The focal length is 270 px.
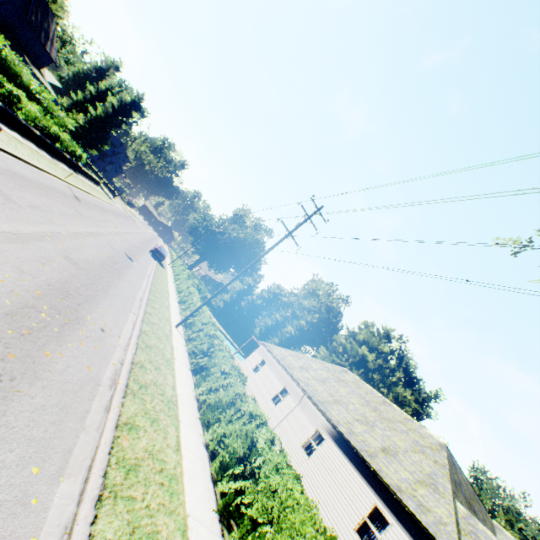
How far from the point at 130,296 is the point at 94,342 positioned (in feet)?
20.2

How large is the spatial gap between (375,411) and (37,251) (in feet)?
67.9

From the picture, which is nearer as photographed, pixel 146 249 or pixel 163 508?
pixel 163 508

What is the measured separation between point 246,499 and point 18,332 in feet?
18.2

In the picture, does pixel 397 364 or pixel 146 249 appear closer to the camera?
pixel 146 249

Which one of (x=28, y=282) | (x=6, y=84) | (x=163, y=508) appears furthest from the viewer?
(x=6, y=84)

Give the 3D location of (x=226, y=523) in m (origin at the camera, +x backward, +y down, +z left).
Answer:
(-5.86, 5.50, 0.94)

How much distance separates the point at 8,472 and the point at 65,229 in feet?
35.6

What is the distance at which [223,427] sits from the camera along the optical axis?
7.66 m

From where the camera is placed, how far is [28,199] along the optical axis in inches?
400

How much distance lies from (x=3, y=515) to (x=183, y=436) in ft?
15.2

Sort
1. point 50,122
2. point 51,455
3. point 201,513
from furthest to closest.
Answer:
point 50,122, point 201,513, point 51,455

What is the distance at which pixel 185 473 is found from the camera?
5.89 m

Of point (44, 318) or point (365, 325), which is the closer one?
point (44, 318)

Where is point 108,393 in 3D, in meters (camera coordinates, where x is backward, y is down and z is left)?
(-5.82, 2.66, 3.48)

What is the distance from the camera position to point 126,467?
179 inches

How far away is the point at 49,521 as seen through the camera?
10.2 ft

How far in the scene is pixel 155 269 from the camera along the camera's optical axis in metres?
26.2

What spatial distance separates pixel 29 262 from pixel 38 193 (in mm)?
7029

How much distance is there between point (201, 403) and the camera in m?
10.2

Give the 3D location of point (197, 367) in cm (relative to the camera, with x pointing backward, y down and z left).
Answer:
(-1184, 427, 316)

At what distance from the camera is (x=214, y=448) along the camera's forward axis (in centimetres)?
770

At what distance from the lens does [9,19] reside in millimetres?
32844
